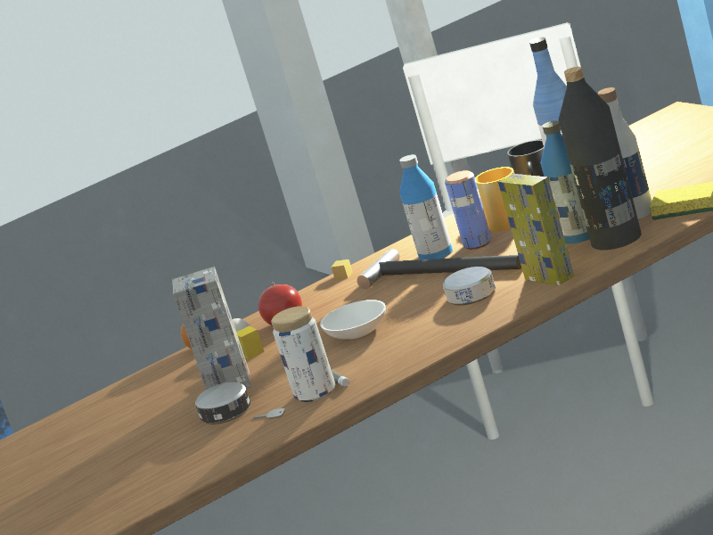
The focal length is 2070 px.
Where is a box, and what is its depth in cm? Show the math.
Position in the image: (210, 329)
Opposite edges: (191, 274), (227, 382)
Size in pixels = sqrt((227 - 191)^2 + (382 - 274)^2) = 114 px
Real size ≈ 18.7 cm
Distance from the camera = focal length * real size / size in pixels = 2070 * 18.7 / 114 = 339.6 cm
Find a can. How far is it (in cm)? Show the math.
Position in the image: (223, 403)
Opposite edges: (198, 411), (247, 394)
Size in pixels = sqrt((247 - 198)^2 + (411 - 394)^2) = 52 px
Real size ≈ 8.2 cm
Distance from the camera = focal length * real size / size in pixels = 2070 * 8.2 / 52 = 326.4 cm
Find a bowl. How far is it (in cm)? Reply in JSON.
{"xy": [354, 319], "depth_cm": 352.7}
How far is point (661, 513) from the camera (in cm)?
443.1
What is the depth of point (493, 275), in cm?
355.9
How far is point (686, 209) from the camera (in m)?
3.558
